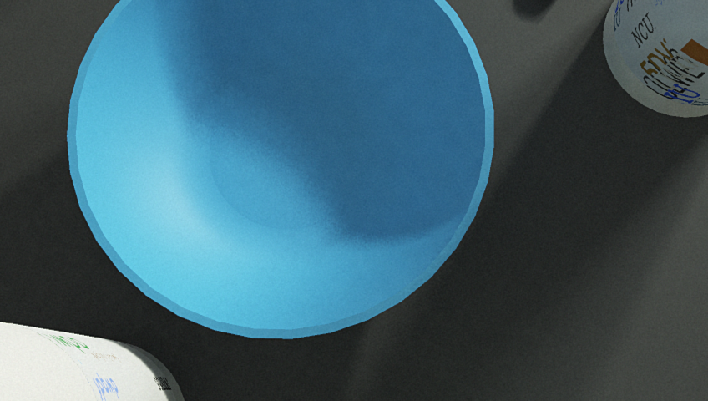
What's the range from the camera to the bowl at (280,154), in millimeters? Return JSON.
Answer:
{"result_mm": 333}
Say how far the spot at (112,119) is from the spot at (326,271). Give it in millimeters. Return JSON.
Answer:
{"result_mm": 95}
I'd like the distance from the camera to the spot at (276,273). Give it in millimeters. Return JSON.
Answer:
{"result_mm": 317}
